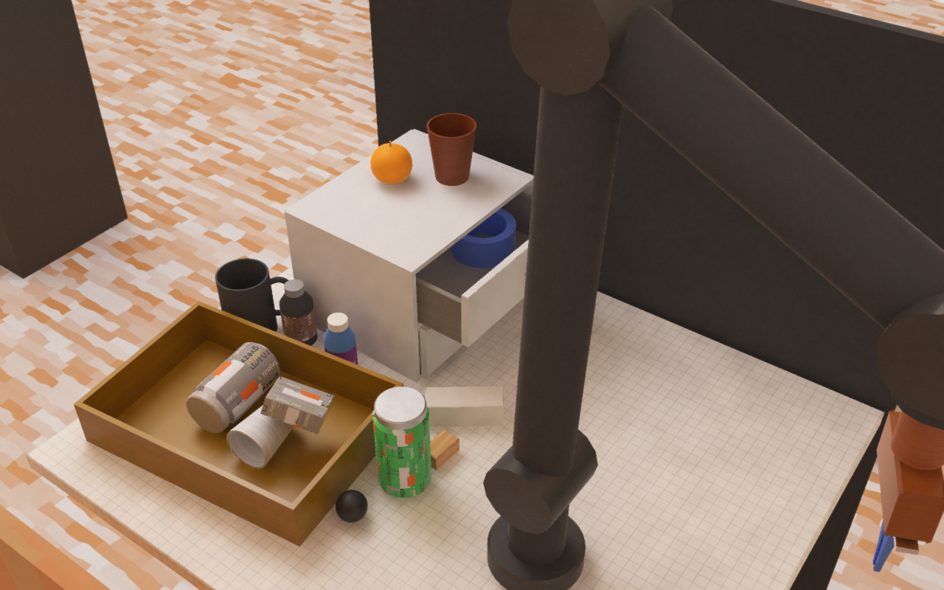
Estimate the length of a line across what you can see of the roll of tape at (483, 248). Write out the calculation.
Actual size ≈ 10.5 cm
Edge pixels: (463, 264), (516, 223)
Apparent size = √((516 - 463)² + (264 - 223)²) = 67 px
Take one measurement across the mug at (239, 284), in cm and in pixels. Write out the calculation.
Actual size ≈ 10.0 cm
Edge pixels: (215, 275), (273, 298)
Apparent size = √((273 - 215)² + (298 - 275)²) = 62 px
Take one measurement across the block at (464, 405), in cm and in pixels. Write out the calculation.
Actual size ≈ 5.7 cm
Edge pixels: (464, 386), (464, 425)
Apparent size = 425 - 386 = 39 px
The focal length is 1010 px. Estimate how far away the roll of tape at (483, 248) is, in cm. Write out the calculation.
Distance = focal length · actual size / apparent size = 1010 · 10.5 / 67 = 158.3 cm
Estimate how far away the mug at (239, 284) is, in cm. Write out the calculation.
Distance = focal length · actual size / apparent size = 1010 · 10.0 / 62 = 162.9 cm
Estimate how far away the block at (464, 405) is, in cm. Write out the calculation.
Distance = focal length · actual size / apparent size = 1010 · 5.7 / 39 = 147.6 cm
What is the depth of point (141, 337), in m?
3.02
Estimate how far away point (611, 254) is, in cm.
167.1
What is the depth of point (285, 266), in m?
3.29
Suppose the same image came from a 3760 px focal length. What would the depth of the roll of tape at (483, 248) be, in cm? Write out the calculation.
Distance = focal length · actual size / apparent size = 3760 · 10.5 / 67 = 589.3 cm
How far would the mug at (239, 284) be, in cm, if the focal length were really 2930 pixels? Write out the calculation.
Distance = focal length · actual size / apparent size = 2930 · 10.0 / 62 = 472.6 cm
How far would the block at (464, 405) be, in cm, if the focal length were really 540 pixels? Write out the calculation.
Distance = focal length · actual size / apparent size = 540 · 5.7 / 39 = 78.9 cm
